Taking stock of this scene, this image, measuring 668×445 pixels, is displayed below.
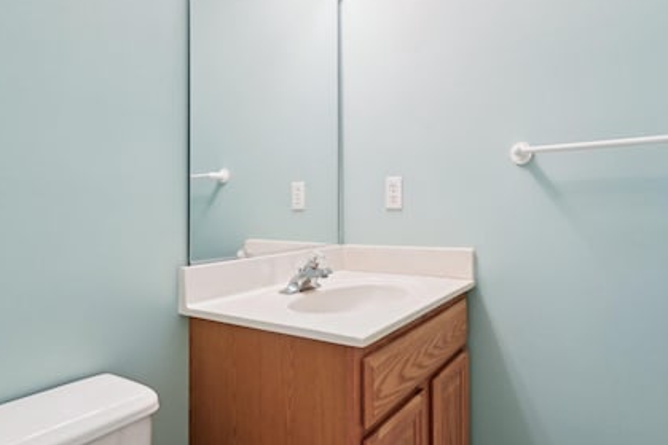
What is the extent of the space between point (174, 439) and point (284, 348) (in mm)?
436

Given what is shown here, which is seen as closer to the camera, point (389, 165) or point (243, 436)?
point (243, 436)

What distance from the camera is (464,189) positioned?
129 cm

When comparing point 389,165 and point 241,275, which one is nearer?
point 241,275

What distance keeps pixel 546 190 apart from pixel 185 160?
106 cm

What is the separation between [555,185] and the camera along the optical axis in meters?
1.12

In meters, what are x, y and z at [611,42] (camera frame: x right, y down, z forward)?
(0.81, -0.53, 1.00)

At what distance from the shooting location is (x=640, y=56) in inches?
37.9

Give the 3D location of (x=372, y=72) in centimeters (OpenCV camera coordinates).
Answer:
(16, -59, 149)

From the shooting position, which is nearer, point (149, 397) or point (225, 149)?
point (149, 397)

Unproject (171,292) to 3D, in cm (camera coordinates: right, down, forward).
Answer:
(-40, 18, 109)

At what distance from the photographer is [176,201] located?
109 cm

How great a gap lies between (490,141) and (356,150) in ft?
1.76

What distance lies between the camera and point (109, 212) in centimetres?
96

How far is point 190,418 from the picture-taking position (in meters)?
1.14

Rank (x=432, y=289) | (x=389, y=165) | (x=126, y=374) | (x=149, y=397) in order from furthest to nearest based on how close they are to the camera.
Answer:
(x=389, y=165), (x=432, y=289), (x=126, y=374), (x=149, y=397)

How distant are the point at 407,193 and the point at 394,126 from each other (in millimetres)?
261

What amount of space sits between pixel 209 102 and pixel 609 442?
152 cm

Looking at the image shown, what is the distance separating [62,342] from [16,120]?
1.47 feet

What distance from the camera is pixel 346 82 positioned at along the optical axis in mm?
1565

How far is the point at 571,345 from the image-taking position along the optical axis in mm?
1121

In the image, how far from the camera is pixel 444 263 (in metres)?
1.33

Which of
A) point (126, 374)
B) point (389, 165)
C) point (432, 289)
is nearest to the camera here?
point (126, 374)
